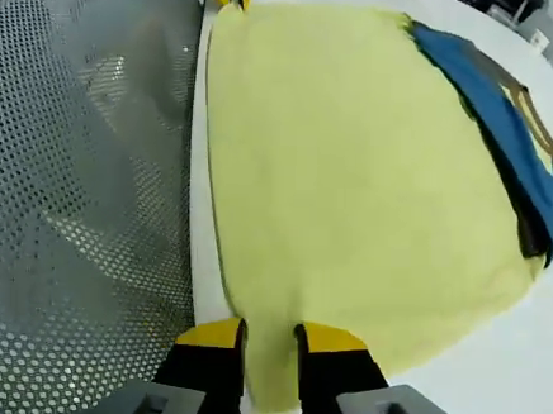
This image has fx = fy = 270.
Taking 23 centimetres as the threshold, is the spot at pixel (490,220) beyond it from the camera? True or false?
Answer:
false
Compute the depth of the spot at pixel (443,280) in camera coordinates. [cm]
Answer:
13.8 centimetres
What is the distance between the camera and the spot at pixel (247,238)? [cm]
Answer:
13.8 centimetres
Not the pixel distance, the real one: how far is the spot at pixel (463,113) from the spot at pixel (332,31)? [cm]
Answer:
15.7 centimetres
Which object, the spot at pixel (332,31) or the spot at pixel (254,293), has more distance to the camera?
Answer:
the spot at pixel (332,31)
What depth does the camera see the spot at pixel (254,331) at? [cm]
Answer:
12.0 centimetres
